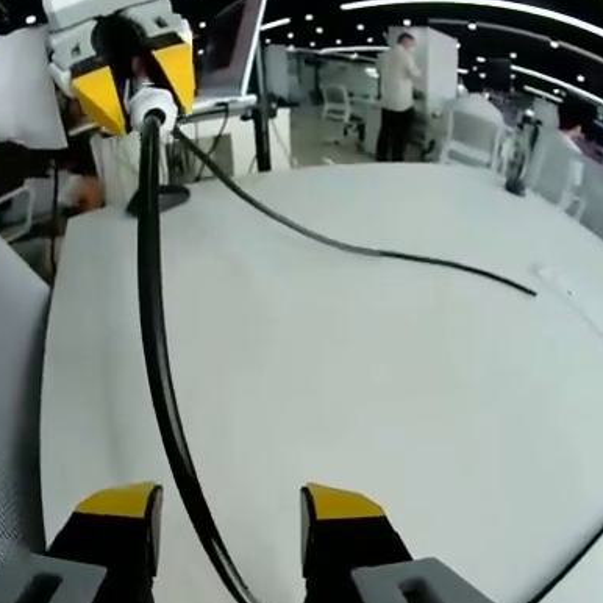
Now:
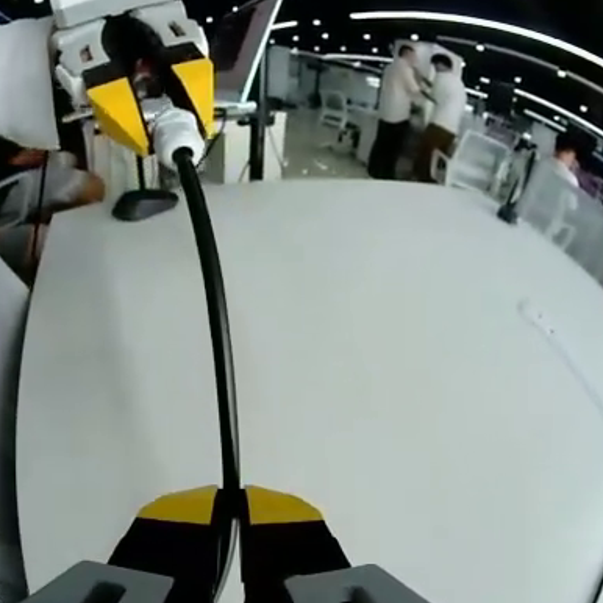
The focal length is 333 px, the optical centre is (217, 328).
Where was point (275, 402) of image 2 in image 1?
[299, 371]
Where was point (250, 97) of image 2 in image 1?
[249, 90]
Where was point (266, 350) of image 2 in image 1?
[286, 324]
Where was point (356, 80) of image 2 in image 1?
[356, 72]
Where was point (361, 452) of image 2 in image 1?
[389, 414]
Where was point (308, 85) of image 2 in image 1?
[308, 81]
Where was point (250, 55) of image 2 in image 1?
[245, 50]
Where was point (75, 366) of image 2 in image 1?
[98, 352]
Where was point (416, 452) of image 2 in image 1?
[444, 412]
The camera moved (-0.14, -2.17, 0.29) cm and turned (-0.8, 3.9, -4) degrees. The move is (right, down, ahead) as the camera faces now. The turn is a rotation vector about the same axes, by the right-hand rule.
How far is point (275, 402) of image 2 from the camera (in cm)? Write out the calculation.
In image 1: (299, 371)
Lens distortion: small
With the camera's turn undone = (299, 371) rotated by (0.8, -3.9, 4) degrees = (272, 370)
Shift in y = 370 - 402 = -32 px
Pixels from centre = 370 - 328 = 42 px
Depth = (focal length * move down - pixels from centre * move ahead) / shift = (333 * (-2.17) - 42 * 0.29) / (-32) = (-722.61 - 12.18) / (-32) = -734.79 / (-32) = 23.0 cm
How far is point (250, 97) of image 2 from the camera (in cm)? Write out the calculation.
In image 1: (249, 90)
Lens distortion: too large to triangulate
Depth by eye: about 54.5 cm
